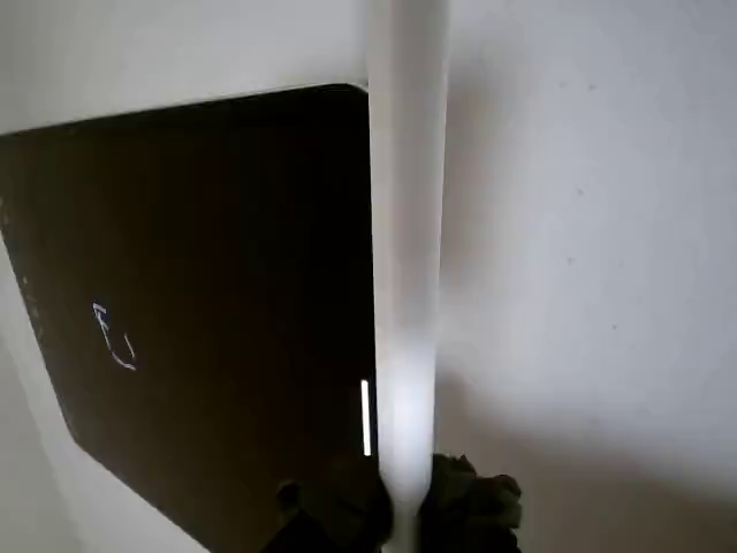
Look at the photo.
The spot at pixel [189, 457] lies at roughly 19.9 centimeters from the camera.
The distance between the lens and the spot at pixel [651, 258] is 8.9 centimeters.
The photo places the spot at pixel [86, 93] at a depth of 19.1 centimeters.
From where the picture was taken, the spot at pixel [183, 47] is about 14.5 centimeters away.
